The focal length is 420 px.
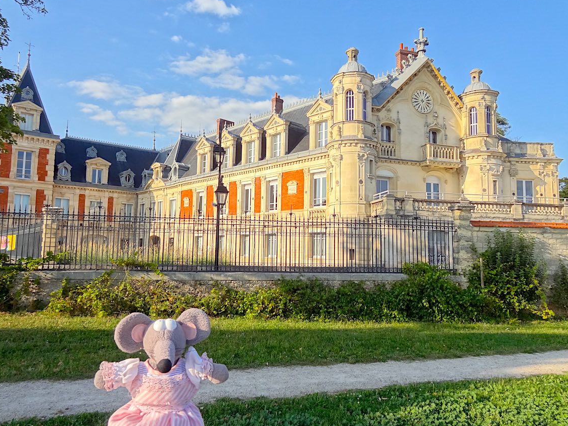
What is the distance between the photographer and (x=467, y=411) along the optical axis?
4808mm

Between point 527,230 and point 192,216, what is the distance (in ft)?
81.8

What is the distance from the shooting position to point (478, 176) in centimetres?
2420

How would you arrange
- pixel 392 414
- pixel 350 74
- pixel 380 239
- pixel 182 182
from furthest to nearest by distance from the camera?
1. pixel 182 182
2. pixel 350 74
3. pixel 380 239
4. pixel 392 414

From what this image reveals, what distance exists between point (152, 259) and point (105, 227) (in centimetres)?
164

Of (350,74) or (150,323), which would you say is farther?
(350,74)

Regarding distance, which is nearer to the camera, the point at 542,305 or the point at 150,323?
the point at 150,323

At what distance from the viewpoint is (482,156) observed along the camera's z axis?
24274 millimetres

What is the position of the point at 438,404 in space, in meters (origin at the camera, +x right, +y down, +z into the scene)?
(1.80, 2.23, 4.95)

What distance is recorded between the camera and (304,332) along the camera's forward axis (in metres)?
8.88

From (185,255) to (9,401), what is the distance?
34.7 feet

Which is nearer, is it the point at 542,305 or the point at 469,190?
the point at 542,305

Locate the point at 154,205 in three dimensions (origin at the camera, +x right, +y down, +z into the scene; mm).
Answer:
(-11329, -675, 37005)

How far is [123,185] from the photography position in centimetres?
3835

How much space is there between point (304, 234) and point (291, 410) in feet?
26.3

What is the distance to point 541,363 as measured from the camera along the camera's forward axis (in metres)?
7.45

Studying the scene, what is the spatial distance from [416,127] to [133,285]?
65.7 feet

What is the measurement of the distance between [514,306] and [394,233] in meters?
4.08

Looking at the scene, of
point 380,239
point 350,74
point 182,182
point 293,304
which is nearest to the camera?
point 293,304

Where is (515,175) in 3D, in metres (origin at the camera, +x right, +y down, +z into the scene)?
(13.98, -2.30, 25.49)

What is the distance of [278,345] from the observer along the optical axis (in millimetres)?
7574

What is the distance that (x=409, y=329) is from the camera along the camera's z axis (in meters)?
9.83

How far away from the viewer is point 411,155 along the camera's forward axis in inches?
977
